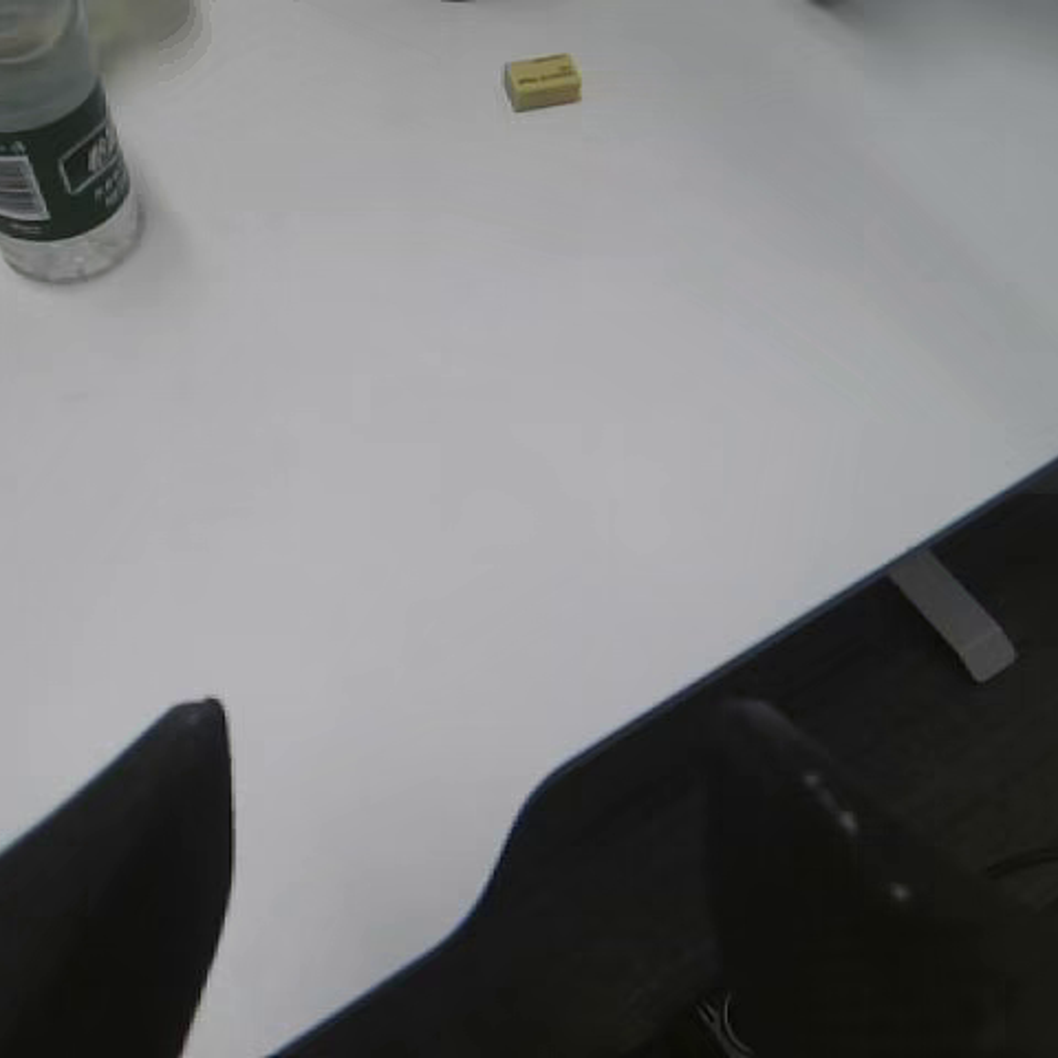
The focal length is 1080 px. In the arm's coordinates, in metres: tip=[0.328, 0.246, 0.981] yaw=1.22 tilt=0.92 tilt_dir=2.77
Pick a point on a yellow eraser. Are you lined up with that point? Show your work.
Yellow eraser: pixel (536, 82)
Spot straight below the gripper: (424, 1017)
Gap right in the picture ≈ 0.042 m
Gap up in the picture ≈ 0.384 m
Picture right, in the arm's axes = (cos(yaw), sin(yaw)) = (cos(1.22), sin(1.22)) = (0.344, 0.939)
Picture up, in the arm's axes = (-sin(yaw), cos(yaw)) = (-0.939, 0.344)
Move = gap right × picture right + gap up × picture up = 0.042 × (0.344, 0.939) + 0.384 × (-0.939, 0.344) = (-0.346, 0.172) m
New position = tip + move = (0.328, 0.246) + (-0.346, 0.172) = (-0.018, 0.418) m
Length of the move = √((-0.346)² + 0.172²) = 0.386 m
Lined up (within 0.02 m)? 0.386 ≥ 0.02, so no
